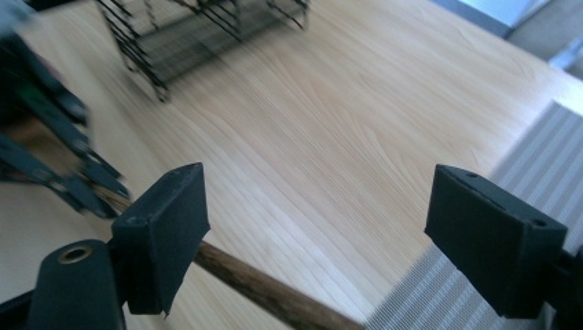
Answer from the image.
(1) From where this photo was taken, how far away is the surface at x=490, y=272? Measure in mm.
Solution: Close to 73 mm.
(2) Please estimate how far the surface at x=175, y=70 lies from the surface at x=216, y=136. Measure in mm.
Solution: Looks like 104 mm.
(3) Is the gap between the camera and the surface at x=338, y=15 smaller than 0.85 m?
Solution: yep
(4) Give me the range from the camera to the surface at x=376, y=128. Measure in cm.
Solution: It's 29.9 cm away.
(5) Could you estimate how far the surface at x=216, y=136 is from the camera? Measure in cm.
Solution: Estimated at 28.3 cm.
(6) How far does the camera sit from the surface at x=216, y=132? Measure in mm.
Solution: Close to 286 mm.
